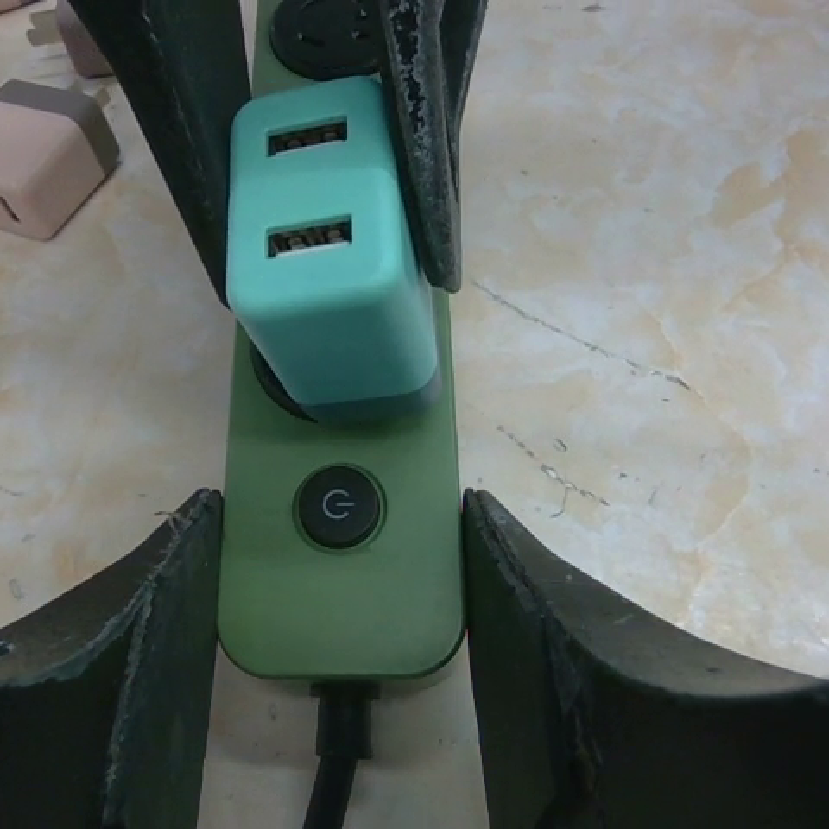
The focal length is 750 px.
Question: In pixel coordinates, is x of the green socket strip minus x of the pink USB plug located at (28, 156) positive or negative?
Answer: Positive.

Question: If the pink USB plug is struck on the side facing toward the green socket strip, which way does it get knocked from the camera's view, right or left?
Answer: Left.

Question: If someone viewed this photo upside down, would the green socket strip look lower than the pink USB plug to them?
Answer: No.

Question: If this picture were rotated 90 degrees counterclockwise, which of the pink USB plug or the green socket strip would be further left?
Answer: The pink USB plug.

